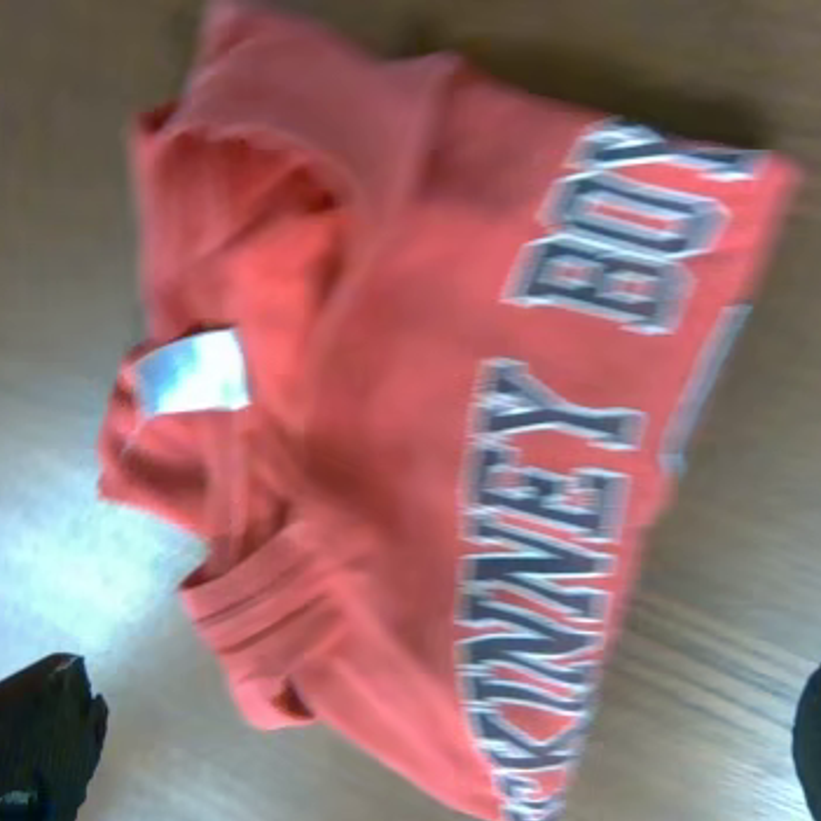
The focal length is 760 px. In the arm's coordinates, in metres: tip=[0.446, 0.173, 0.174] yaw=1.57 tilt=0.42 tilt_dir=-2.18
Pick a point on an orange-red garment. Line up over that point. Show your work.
Orange-red garment: pixel (471, 256)
Spot straight below the gripper: (613, 454)
Gap right in the picture ≈ -0.044 m
Gap up in the picture ≈ 0.057 m
Picture right, in the arm's axes = (cos(yaw), sin(yaw)) = (cos(1.57), sin(1.57)) = (0.001, 1.000)
Picture up, in the arm's axes = (-sin(yaw), cos(yaw)) = (-1.000, 0.001)
Move = gap right · picture right + gap up · picture up = -0.044 · (0.001, 1.000) + 0.057 · (-1.000, 0.001) = (-0.057, -0.044) m
Target = tip + move = (0.446, 0.173) + (-0.057, -0.044) = (0.389, 0.129) m
Distance to move = √((-0.057)² + (-0.044)²) = 0.072 m
Lined up before the move (within 0.02 m)? 0.072 ≥ 0.02, so no
